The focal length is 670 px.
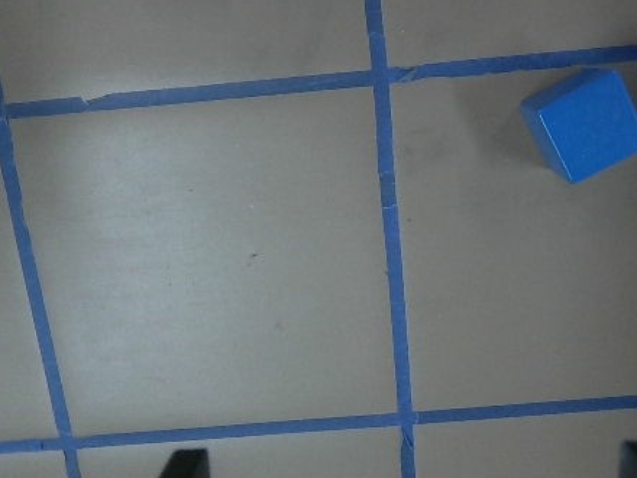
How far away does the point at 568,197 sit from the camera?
425 mm

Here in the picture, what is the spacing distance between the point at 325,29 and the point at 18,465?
0.380m

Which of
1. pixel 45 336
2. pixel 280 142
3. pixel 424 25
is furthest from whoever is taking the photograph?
pixel 45 336

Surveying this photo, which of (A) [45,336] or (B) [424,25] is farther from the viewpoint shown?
(A) [45,336]

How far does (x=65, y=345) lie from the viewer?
1.571 feet

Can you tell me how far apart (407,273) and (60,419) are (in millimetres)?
269

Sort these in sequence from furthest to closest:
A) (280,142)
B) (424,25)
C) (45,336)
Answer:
(45,336), (280,142), (424,25)

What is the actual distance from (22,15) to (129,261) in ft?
0.547

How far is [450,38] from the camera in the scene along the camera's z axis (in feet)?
1.328

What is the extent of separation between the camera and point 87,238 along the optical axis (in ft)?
1.499

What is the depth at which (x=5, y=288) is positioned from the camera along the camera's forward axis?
47.1 cm

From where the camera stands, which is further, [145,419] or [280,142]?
[145,419]

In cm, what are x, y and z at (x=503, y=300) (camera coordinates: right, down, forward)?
(12.4, 4.1, 44.7)

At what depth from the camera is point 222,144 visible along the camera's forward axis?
1.421 feet

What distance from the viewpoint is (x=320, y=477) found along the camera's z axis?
493 mm

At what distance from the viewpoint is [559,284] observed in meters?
0.442

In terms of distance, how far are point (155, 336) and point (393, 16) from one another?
26.5 cm

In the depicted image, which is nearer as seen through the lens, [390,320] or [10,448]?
[390,320]

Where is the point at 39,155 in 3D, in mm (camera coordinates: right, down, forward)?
(-179, -54, 444)

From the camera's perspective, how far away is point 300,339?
1.527 feet

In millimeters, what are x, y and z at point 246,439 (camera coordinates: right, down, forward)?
(-51, 143, 489)

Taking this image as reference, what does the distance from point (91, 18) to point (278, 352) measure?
24.6 cm

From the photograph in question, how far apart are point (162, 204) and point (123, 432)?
0.171 m
